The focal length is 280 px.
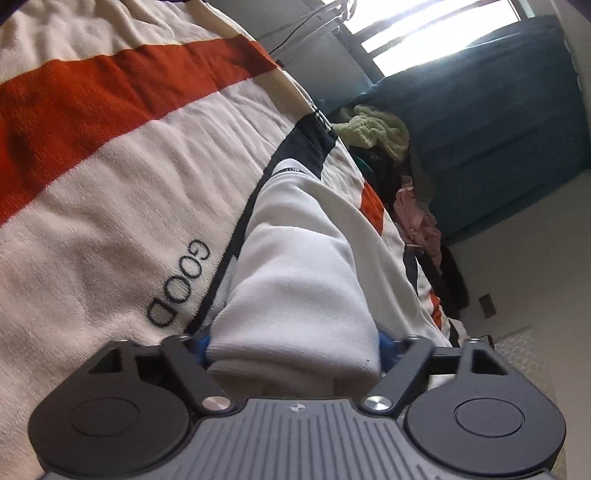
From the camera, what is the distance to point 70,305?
0.095 m

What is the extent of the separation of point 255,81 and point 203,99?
208mm

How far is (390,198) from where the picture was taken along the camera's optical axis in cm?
132.6

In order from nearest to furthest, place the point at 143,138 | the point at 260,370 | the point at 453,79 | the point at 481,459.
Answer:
the point at 481,459
the point at 260,370
the point at 143,138
the point at 453,79

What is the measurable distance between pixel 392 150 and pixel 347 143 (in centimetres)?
28.4

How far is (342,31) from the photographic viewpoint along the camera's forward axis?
1.231 m

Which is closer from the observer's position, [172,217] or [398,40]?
[172,217]

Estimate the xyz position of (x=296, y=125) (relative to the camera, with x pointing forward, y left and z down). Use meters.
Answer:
(0.491, 0.005, -0.255)

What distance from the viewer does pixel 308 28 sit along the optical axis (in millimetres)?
1111

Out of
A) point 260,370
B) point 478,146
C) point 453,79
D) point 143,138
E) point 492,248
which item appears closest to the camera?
point 260,370

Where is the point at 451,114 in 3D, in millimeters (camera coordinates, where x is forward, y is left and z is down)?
(1330, -940, -876)

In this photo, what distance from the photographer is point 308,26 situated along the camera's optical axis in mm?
1102

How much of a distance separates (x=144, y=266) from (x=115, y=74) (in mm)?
168

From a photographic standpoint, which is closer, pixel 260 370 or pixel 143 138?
pixel 260 370

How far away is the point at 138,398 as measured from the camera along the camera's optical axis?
2.20 inches

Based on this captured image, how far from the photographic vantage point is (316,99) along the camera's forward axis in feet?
4.417

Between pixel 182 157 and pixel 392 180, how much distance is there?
128.5cm

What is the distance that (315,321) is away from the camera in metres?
0.115

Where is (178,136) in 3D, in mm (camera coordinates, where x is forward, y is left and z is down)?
(204, 103, -103)

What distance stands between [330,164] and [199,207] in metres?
0.401

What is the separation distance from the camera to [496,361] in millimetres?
71

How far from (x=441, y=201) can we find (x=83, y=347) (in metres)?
2.071

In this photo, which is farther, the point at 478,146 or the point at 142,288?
the point at 478,146
